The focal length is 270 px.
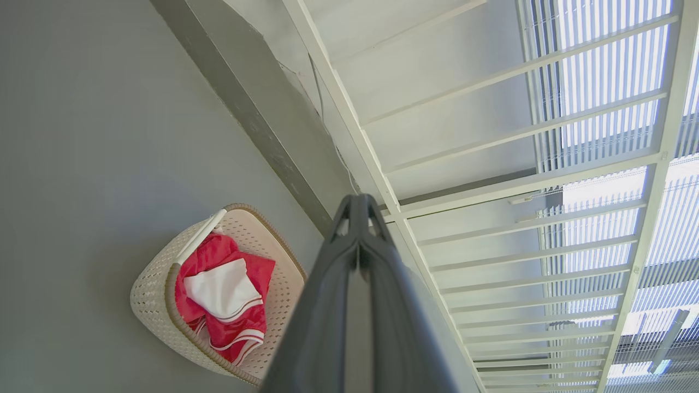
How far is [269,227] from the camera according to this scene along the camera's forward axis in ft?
1.727

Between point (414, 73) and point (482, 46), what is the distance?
0.227m

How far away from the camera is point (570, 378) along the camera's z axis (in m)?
1.542

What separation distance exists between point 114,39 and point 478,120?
3.539 feet

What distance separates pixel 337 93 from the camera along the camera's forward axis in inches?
30.46

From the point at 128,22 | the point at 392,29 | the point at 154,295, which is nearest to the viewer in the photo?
the point at 154,295

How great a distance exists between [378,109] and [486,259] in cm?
80.9

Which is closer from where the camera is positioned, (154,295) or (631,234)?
(154,295)

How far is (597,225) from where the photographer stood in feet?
3.302

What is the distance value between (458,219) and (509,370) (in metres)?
1.259

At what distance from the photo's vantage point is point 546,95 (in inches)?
31.43

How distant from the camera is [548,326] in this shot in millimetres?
1361

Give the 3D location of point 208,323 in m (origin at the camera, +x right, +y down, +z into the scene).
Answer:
(-0.248, 0.241, 0.467)

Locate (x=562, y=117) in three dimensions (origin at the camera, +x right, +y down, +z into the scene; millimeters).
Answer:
(631, -209, 772)

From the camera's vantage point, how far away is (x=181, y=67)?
0.600 meters

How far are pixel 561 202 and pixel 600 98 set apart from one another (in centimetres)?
42.0

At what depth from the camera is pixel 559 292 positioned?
1.253 m

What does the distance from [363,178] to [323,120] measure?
32.1cm

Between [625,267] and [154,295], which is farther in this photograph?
[625,267]

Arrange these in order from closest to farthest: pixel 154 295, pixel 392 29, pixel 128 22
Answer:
pixel 154 295, pixel 128 22, pixel 392 29

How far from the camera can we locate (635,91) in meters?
0.725

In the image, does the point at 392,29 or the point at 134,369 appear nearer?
the point at 134,369

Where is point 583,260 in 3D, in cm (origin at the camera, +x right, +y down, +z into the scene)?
(100.3, 31.0, 110.9)
